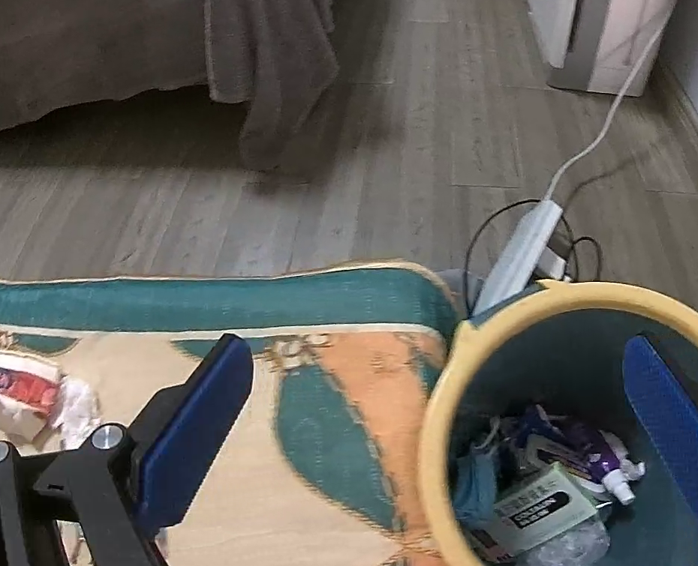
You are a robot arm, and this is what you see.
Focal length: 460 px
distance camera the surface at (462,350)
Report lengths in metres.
Maybe 0.298 metres.
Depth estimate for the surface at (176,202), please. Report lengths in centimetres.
78.0 centimetres.
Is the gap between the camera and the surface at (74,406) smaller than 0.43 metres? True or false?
true
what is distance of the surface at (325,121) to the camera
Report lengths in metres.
Depth: 0.855 metres.
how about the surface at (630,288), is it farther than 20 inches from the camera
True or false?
false
